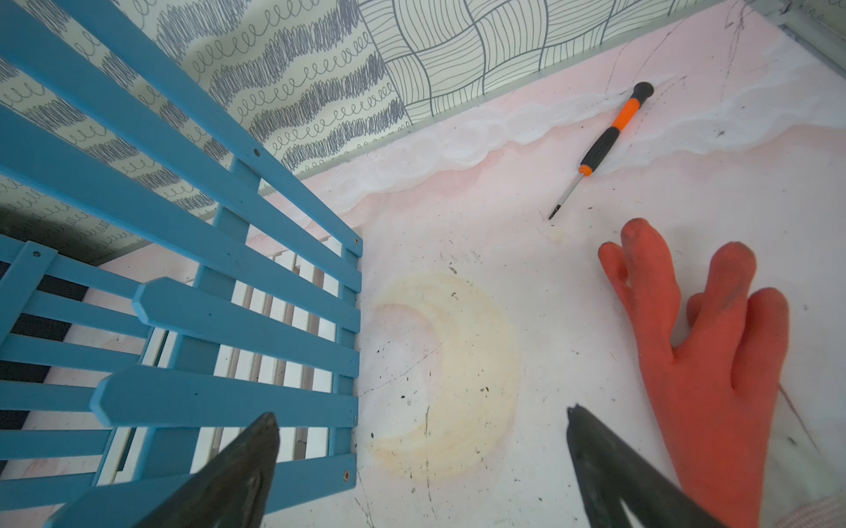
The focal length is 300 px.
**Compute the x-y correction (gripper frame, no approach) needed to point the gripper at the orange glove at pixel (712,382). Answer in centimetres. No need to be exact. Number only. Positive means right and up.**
[15, -3]

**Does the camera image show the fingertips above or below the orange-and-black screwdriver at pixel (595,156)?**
below

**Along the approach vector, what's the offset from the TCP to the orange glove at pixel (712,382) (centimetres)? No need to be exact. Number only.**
5

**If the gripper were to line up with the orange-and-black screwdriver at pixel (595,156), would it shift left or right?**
right

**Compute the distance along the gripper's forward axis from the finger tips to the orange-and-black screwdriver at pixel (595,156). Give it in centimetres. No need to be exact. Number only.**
20

